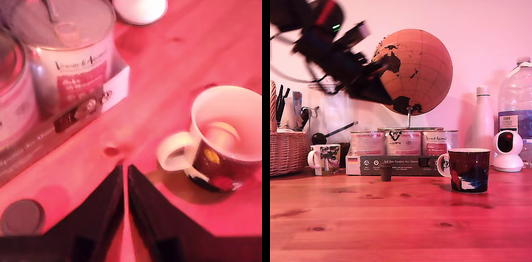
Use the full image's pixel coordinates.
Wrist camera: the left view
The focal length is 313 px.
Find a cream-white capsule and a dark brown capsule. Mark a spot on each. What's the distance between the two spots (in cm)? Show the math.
Cream-white capsule: pixel (220, 136), depth ≈ 31.3 cm
Dark brown capsule: pixel (22, 216), depth ≈ 25.3 cm
Gap in the image plane ≈ 18.9 cm
Depth gap = 31.3 - 25.3 = 6.0 cm
Straight-line distance = √(gap in the image plane² + depth gap²) = √(18.9² + 6.0²) = 19.8 cm
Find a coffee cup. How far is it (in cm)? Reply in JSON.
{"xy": [235, 145], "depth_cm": 32.4}
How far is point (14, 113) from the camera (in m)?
0.260
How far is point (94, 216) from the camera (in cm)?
8.6
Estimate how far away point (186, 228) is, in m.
0.078
